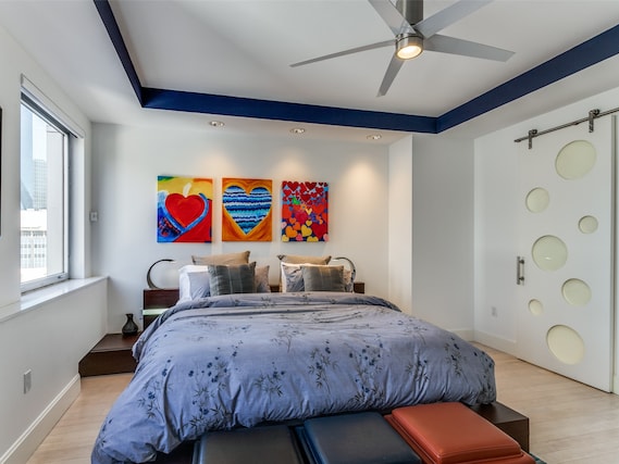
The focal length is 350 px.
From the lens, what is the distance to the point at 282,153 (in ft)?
13.7

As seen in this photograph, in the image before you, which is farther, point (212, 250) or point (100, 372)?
point (212, 250)

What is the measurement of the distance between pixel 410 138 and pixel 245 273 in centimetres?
249

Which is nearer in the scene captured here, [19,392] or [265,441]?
[265,441]

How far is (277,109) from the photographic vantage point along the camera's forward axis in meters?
3.54

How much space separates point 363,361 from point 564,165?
2.86 m

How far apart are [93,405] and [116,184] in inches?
85.6

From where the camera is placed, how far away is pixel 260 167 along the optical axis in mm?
4113

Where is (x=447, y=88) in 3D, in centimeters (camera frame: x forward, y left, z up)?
(327, -128, 133)

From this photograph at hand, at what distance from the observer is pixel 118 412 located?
5.19 ft

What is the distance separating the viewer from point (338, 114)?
3716mm

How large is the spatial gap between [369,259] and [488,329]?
63.2 inches

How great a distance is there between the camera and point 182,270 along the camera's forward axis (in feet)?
11.9

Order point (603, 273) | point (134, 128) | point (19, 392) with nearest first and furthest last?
point (19, 392)
point (603, 273)
point (134, 128)

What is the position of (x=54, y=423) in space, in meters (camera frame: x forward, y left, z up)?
(2.34, 1.72, -1.29)

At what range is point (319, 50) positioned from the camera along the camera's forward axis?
2.60 meters

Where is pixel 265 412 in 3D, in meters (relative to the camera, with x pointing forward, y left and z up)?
(1.66, 0.21, -0.86)

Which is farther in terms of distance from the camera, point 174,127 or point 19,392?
point 174,127

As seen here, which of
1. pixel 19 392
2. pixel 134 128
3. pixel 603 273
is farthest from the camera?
pixel 134 128

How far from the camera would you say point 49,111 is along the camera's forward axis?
2.66 meters

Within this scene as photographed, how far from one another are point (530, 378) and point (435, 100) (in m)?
2.78

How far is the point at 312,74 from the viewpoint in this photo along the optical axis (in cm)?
297

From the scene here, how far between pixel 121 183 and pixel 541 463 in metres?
4.13
